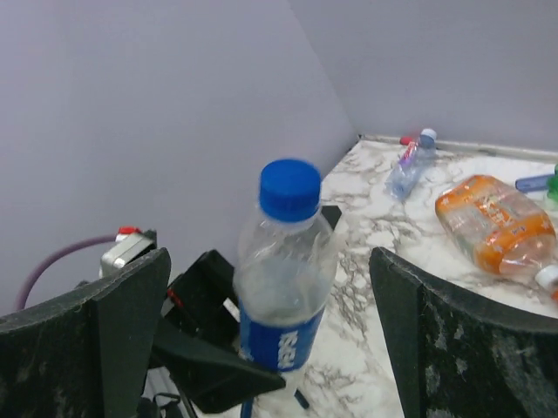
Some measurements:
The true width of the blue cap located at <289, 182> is 3 cm.
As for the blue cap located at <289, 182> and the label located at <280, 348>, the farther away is the label.
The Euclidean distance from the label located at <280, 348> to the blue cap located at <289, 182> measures 12 cm.
